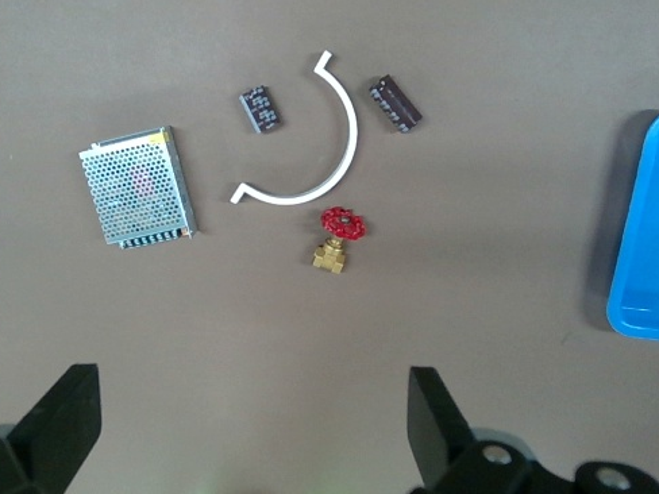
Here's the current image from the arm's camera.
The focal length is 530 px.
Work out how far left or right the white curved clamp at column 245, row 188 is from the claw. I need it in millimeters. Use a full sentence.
The lateral move that lines the hand up with the white curved clamp at column 245, row 188 is 37 millimeters to the left.
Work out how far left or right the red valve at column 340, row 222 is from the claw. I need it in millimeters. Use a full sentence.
The lateral move that lines the hand up with the red valve at column 340, row 222 is 70 millimeters to the right.
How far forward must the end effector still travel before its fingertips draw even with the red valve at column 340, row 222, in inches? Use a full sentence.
The forward distance from the fingertips along the gripper's axis to the red valve at column 340, row 222 is 16.7 inches.
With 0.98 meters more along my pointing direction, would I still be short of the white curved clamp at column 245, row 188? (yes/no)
no
